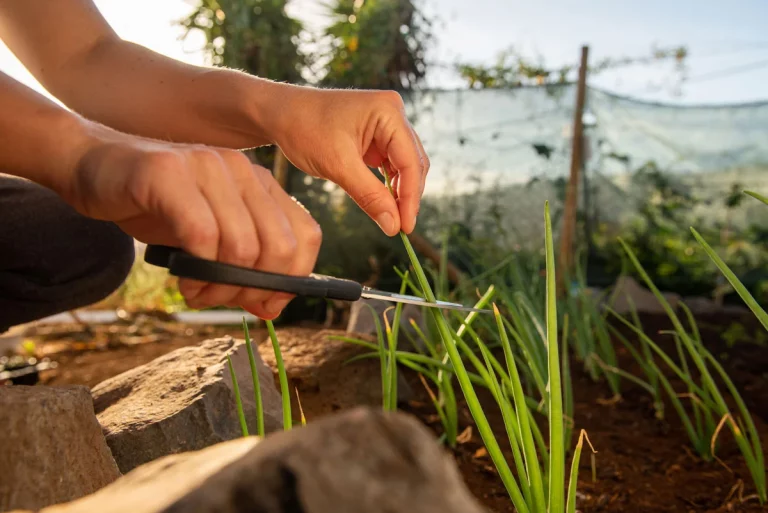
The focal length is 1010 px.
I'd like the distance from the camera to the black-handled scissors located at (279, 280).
550 millimeters

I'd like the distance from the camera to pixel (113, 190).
550 millimeters

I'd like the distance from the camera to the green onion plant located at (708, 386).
869 millimeters

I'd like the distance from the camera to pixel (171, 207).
527 millimeters

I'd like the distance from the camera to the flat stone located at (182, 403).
758 millimeters

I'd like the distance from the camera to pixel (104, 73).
830 millimeters

